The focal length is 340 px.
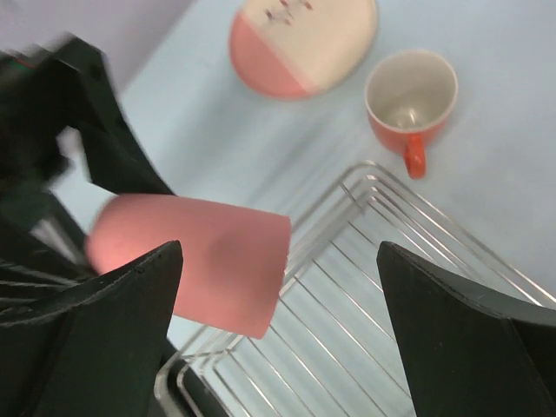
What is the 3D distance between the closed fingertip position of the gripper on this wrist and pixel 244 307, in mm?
54

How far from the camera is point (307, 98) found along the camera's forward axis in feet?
1.49

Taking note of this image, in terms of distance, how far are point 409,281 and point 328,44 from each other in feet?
1.37

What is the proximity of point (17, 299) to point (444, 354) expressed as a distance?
20.7 centimetres

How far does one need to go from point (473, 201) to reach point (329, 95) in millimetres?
216

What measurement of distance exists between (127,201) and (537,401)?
191 millimetres

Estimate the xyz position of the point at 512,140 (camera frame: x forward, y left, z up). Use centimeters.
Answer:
(36.7, -25.2, 7.7)

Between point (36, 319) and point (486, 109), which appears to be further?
point (486, 109)

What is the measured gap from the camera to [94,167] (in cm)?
21.8

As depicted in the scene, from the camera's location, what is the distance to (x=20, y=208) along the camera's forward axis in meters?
0.19

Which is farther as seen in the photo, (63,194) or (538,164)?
(63,194)

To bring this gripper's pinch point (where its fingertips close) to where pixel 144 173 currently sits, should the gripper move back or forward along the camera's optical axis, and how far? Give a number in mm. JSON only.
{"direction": "forward", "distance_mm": 59}

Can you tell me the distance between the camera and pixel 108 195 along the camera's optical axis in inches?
21.09

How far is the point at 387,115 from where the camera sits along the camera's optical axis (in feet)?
1.28

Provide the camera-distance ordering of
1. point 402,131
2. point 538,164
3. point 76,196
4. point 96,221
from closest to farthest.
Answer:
point 96,221
point 402,131
point 538,164
point 76,196

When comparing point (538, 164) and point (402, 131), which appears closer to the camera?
point (402, 131)

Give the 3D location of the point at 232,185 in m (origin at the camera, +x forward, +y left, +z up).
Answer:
(0.467, 0.068, 0.035)

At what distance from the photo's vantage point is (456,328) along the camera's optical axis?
0.272 feet

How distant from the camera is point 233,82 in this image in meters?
0.50

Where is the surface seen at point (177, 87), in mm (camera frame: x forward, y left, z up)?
(528, 163, 193)

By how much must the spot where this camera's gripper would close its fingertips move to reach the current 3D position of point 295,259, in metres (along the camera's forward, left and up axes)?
(0.271, -0.018, -0.043)

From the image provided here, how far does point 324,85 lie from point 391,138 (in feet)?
0.49

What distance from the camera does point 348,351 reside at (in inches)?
14.99

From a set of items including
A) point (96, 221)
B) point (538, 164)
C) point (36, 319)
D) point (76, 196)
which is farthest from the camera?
point (76, 196)

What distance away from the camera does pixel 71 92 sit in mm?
176

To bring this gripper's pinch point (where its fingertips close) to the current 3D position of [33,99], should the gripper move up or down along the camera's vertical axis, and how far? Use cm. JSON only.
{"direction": "up", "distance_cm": 7.1}

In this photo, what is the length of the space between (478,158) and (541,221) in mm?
89
